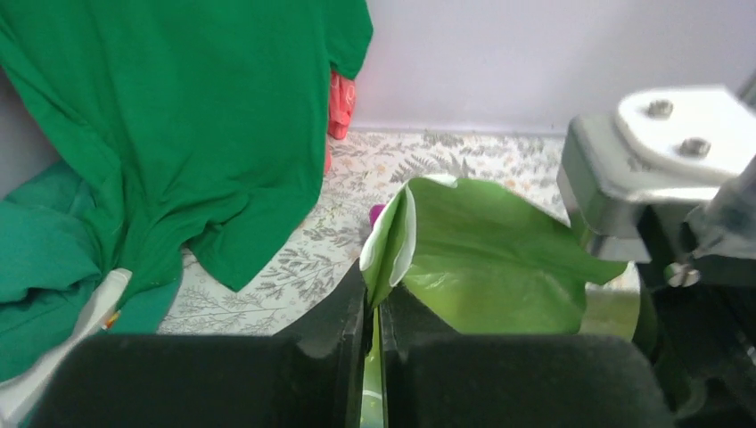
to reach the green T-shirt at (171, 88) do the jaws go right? No.
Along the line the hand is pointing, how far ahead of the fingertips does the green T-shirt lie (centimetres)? 34.0 cm.
